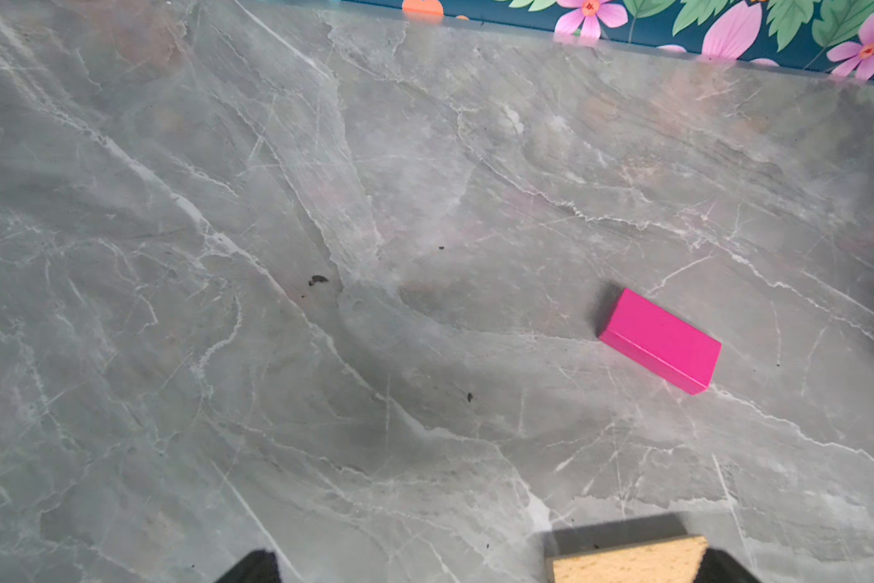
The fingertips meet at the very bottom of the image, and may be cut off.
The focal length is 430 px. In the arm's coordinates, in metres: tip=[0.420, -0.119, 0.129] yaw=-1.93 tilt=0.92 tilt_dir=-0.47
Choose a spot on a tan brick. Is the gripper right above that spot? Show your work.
Tan brick: pixel (624, 581)
Where the gripper would land: (461, 559)
Offset right in the image ≈ 0.071 m
Offset up in the image ≈ -0.007 m
Image right, in the arm's axes = (cos(yaw), sin(yaw)) = (cos(-1.93), sin(-1.93)) = (-0.352, -0.936)
Image up, in the arm's axes = (-sin(yaw), cos(yaw)) = (0.936, -0.352)
Move = offset right × image right + offset up × image up = 0.071 × (-0.352, -0.936) + (-0.007) × (0.936, -0.352) = (-0.032, -0.064) m
New position = tip + move = (0.420, -0.119) + (-0.032, -0.064) = (0.388, -0.183) m
Distance to move = √((-0.032)² + (-0.064)²) = 0.072 m
Lined up (within 0.02 m)? 0.072 ≥ 0.02, so no
